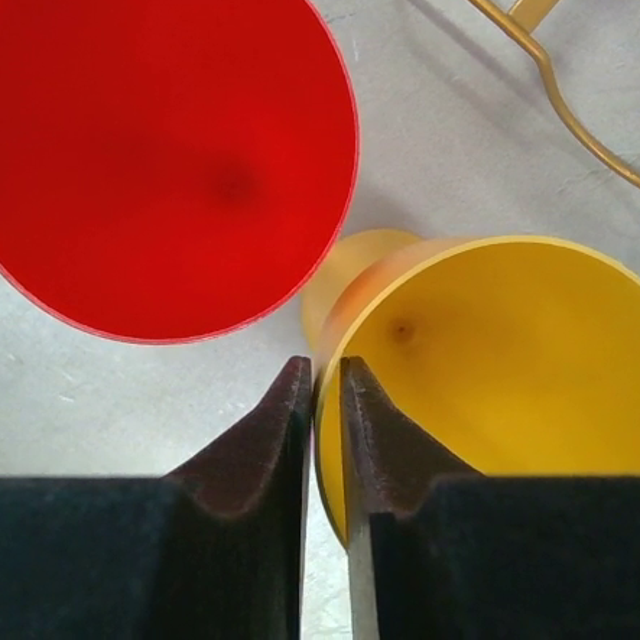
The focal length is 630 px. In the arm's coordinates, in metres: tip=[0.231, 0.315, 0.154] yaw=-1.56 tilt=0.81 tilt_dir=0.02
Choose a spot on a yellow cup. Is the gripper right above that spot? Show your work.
Yellow cup: pixel (522, 344)
Spot straight below the gripper: (334, 309)
Error right in the image ~ 0.052 m
Error up in the image ~ 0.001 m
Image right, in the arm's axes = (cos(yaw), sin(yaw)) = (cos(-1.56), sin(-1.56)) = (0.011, -1.000)
Image up, in the arm's axes = (-sin(yaw), cos(yaw)) = (1.000, 0.011)
Move = error right * image right + error up * image up = 0.052 * (0.011, -1.000) + 0.001 * (1.000, 0.011) = (0.002, -0.052) m
Goal = tip + move = (0.231, 0.315) + (0.002, -0.052) = (0.233, 0.263) m
Distance to move = sqrt(0.002**2 + (-0.052)**2) = 0.052 m
Lined up (within 0.02 m)? 0.052 >= 0.02, so no
